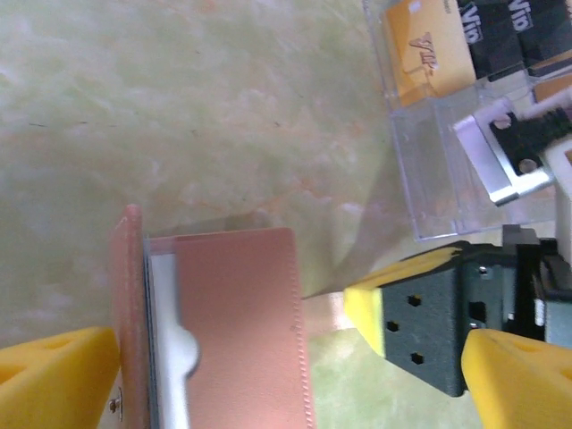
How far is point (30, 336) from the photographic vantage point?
0.13 m

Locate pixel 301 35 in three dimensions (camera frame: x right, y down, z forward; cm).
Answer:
(1.1, -12.2, 23.8)

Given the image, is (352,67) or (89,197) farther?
(352,67)

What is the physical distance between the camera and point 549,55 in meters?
0.25

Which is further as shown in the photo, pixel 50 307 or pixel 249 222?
pixel 249 222

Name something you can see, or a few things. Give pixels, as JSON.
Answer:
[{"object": "clear tray", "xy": [429, 179]}]

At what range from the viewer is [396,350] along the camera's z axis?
0.539ft

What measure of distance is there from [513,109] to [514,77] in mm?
151

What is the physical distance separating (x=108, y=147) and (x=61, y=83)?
3.3 cm

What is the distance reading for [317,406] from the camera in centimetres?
19.0

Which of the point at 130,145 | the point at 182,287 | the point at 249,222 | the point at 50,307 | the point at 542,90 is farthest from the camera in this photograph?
the point at 542,90

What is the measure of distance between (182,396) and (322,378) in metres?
0.11

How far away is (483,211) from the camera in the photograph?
0.922 feet

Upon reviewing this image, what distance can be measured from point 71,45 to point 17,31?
0.063 ft

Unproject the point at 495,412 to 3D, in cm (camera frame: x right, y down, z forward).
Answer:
(4.8, 4.5, 7.9)

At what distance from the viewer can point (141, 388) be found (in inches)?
3.71

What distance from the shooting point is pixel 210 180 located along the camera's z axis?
0.600ft

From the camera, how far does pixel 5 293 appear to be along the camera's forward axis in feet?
0.43
